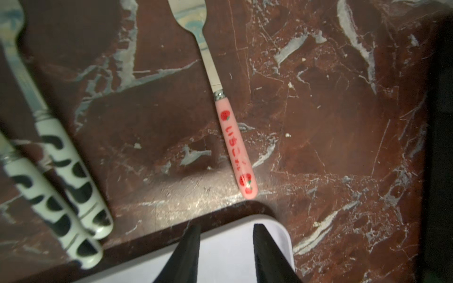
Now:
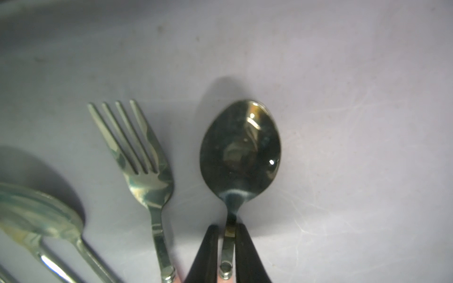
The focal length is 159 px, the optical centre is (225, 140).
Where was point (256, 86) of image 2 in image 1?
out of view
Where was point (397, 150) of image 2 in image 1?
out of view
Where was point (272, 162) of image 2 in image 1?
out of view
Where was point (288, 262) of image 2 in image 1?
out of view
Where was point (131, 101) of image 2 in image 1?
out of view
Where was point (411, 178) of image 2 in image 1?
out of view
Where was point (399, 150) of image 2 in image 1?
out of view
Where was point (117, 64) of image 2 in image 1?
out of view
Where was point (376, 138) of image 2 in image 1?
out of view
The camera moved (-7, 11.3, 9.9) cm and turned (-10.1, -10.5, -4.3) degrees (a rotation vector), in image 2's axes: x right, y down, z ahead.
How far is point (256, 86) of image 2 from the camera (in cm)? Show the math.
In image 1: out of view, so can't triangulate
Depth ≈ 6.7 cm
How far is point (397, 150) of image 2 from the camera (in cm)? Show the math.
In image 1: out of view, so can't triangulate
Depth ≈ 7.8 cm
